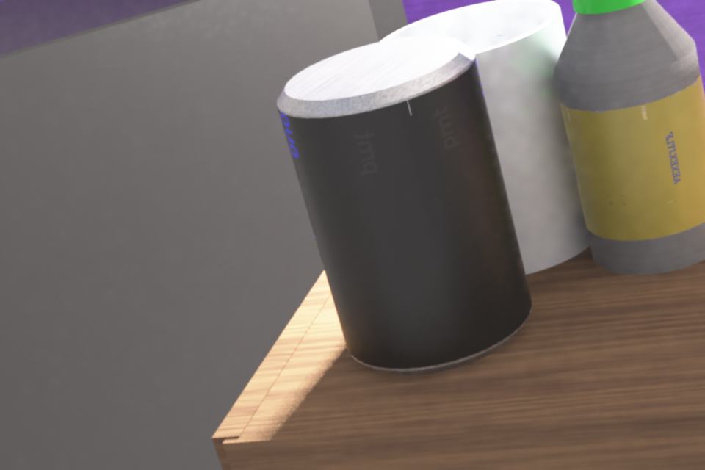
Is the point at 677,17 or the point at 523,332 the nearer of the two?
the point at 523,332

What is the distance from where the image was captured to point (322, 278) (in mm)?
631

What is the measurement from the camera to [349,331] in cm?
53.3

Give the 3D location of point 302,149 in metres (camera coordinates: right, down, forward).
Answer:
(-0.018, -0.030, 0.502)

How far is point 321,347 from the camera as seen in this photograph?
1.861ft

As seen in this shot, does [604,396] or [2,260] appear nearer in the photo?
[604,396]

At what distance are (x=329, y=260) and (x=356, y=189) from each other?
39 mm

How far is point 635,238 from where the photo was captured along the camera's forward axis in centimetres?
54.8

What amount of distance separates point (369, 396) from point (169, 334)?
63.33 inches

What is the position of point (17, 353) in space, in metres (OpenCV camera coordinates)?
(-0.491, 0.174, 2.072)

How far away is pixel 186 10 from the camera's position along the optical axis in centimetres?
194.7

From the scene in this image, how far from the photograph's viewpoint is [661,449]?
0.464m

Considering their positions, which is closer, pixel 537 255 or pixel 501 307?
pixel 501 307

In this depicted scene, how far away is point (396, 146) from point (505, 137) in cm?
8.7

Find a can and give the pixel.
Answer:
[407, 203]

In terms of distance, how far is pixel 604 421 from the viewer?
1.526ft

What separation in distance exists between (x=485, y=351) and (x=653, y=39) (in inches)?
5.17

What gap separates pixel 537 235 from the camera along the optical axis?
576mm
